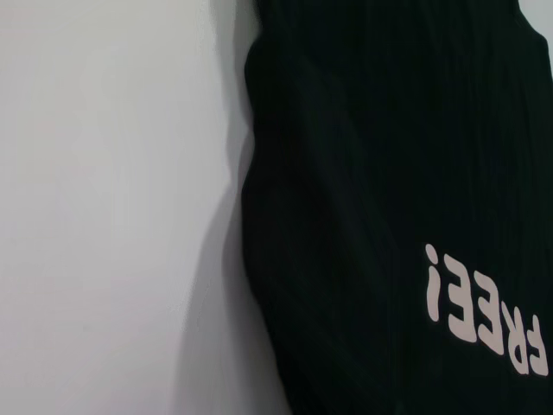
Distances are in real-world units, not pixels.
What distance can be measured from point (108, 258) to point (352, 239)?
0.120 meters

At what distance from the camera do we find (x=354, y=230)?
0.842 ft

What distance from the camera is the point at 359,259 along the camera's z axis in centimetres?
25.3

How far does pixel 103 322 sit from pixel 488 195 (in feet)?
1.138

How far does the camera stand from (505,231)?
428 mm

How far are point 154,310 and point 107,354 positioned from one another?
22mm

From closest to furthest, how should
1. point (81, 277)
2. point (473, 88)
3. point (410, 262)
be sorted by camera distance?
1. point (81, 277)
2. point (410, 262)
3. point (473, 88)

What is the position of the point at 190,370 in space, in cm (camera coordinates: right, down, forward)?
(-2.8, 5.6, 18.4)

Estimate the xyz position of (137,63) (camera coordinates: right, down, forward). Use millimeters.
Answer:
(-53, -58, 210)

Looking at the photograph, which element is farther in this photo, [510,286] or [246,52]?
[510,286]

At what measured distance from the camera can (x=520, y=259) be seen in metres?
0.432

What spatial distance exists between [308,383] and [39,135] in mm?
136

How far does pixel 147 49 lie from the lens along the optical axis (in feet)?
0.709

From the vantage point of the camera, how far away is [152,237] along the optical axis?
0.621 feet

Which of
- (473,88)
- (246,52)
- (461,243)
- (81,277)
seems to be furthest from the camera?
(473,88)

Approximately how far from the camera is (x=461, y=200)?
385 millimetres

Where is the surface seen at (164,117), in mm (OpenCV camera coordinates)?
(-42, -37, 211)

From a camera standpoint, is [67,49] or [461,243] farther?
[461,243]

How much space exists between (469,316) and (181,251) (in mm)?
222

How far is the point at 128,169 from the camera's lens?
191 millimetres

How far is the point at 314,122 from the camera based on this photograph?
0.245 metres

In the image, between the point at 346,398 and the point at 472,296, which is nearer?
the point at 346,398

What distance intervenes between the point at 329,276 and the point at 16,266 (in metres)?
0.131
